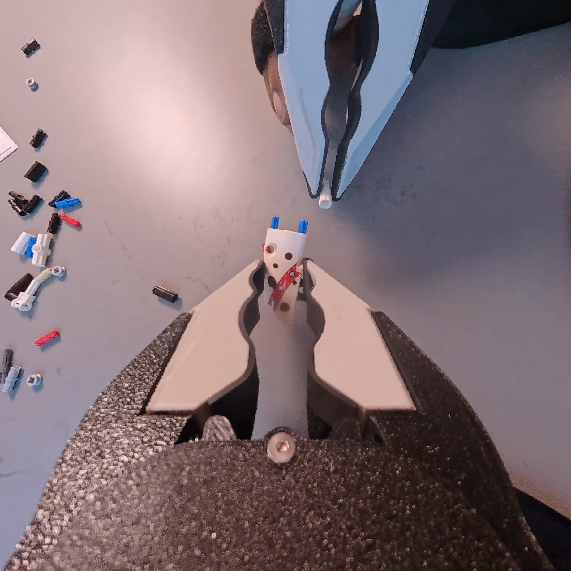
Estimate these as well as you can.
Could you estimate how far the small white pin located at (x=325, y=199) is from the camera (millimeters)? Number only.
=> 141
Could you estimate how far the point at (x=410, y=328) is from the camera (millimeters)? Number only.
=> 163
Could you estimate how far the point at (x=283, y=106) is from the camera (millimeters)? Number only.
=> 146
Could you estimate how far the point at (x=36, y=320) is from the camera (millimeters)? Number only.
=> 184
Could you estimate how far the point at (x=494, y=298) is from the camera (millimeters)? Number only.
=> 163
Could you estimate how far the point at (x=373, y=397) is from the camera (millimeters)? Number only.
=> 66
